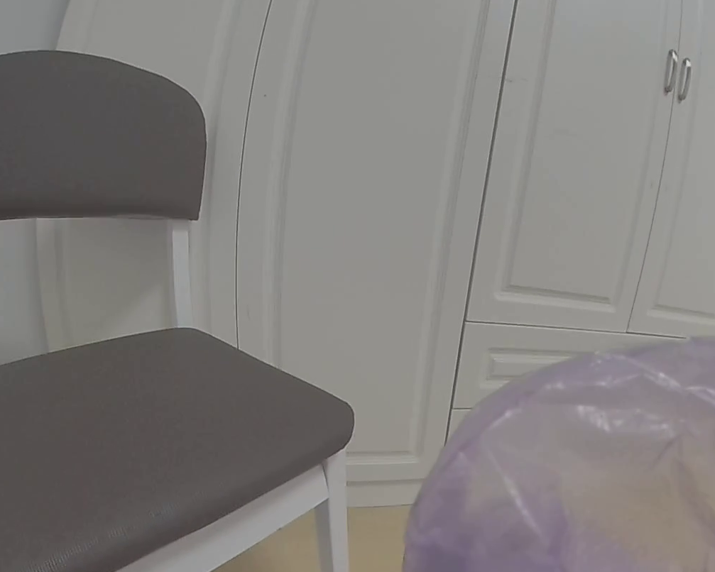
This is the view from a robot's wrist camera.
Input: i need the depth for the surface at (297,289)
Report lengths in meters. Digits only.
Output: 0.636
Input: What distance separates the surface at (362,162) from the surface at (287,341) in meters? Digits only.
Output: 0.323
Input: How far off is the surface at (276,281) from the surface at (297,289) in meters? Digits only.
Output: 0.037
Input: Determine the distance from the surface at (195,513) to the surface at (467,387). Report lengths in meters. Digits only.
Output: 0.572
Input: For this image, determine the depth of the surface at (195,513). Report lengths in meters. Digits only.
Output: 0.206
Input: Depth estimate for the surface at (362,162), please. Report lengths in meters. Digits only.
Output: 0.600
Input: How much distance separates the camera from the surface at (518,163) in meters? Digits only.
Output: 0.601
